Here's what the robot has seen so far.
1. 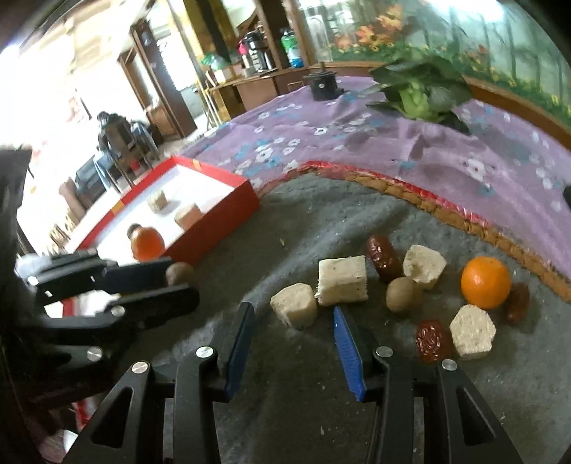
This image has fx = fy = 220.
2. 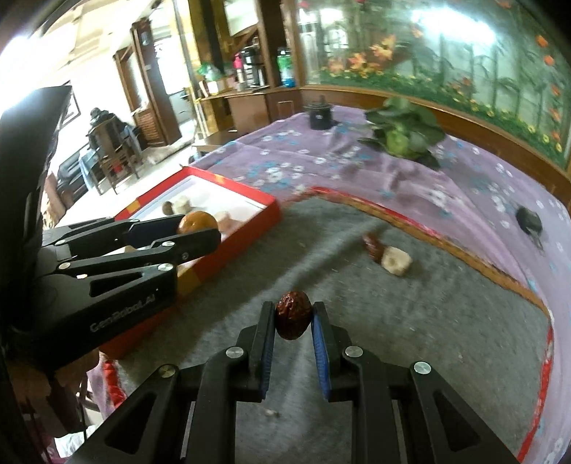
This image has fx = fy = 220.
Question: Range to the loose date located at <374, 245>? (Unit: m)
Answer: around 0.216m

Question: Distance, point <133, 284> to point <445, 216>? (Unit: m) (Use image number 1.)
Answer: around 0.226m

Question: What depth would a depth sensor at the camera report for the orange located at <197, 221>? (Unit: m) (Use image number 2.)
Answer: around 0.156m

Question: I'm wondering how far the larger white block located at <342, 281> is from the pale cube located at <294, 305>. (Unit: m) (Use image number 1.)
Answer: around 0.030m

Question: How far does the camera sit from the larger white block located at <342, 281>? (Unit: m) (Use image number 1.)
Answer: around 0.112m

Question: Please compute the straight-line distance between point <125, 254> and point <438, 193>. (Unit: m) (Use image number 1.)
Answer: around 0.345m

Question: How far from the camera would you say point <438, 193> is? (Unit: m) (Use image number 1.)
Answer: around 0.160m

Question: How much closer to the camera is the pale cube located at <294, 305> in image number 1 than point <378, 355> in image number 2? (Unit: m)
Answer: 0.031m

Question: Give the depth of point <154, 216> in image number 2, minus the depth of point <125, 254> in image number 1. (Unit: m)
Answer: 0.114m

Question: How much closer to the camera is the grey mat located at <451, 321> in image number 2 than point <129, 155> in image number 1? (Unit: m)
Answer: 2.214m

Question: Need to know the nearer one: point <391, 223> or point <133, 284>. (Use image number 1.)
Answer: point <133, 284>

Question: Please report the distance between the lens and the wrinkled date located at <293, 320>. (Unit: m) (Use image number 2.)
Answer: around 0.106m

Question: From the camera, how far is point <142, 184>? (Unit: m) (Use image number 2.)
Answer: around 2.374m

